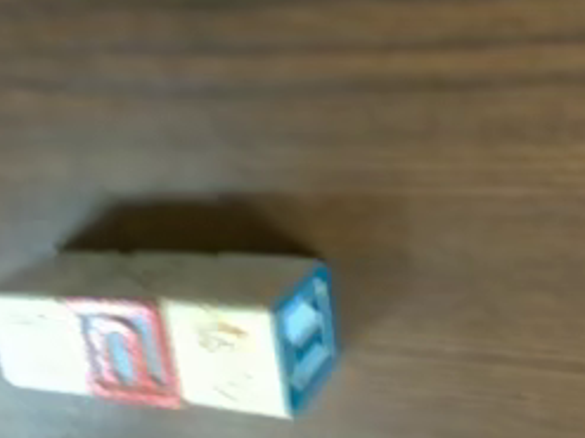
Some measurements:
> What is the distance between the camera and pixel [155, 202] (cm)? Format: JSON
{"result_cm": 21.9}
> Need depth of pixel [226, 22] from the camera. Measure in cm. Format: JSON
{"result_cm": 18.9}
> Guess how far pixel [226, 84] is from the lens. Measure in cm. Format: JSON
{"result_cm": 19.5}
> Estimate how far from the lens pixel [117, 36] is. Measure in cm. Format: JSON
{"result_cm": 20.4}
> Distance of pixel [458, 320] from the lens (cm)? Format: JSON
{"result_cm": 19.0}
